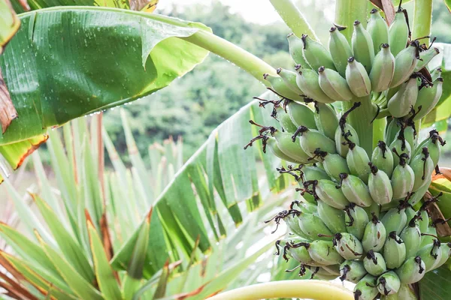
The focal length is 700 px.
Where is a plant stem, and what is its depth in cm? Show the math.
Position in the image: (233, 54)
Edge pixels: (194, 34), (277, 75)
Apparent size = sqrt((277 - 194)**2 + (75 - 34)**2) = 93 px
Physical size ~ 19.5 cm
Distance from the camera = focal length * physical size / apparent size = 700 * 19.5 / 93 = 146.8 cm
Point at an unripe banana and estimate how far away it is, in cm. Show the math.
Position in the image: (363, 46)
Edge pixels: (356, 20), (369, 73)
Apparent size = sqrt((369 - 356)**2 + (73 - 20)**2) = 55 px
Physical size ~ 9.6 cm
Distance from the camera = focal length * physical size / apparent size = 700 * 9.6 / 55 = 122.2 cm
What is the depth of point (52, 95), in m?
1.611
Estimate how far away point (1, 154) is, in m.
1.704
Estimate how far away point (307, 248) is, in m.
1.274
